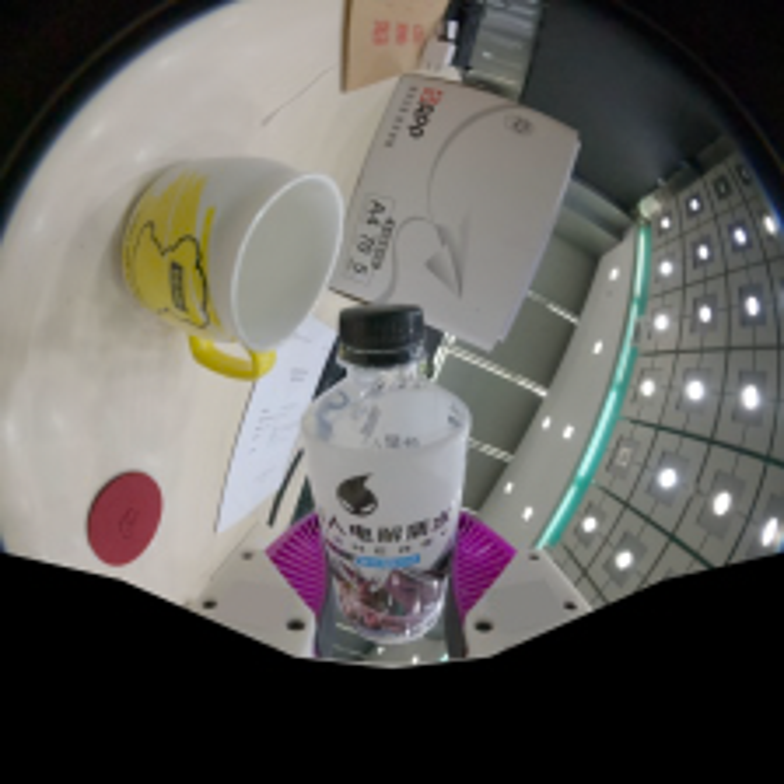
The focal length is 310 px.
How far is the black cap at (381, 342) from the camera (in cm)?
9.5
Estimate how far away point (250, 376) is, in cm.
15.3
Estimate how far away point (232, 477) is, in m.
0.310
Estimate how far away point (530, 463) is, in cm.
436.4
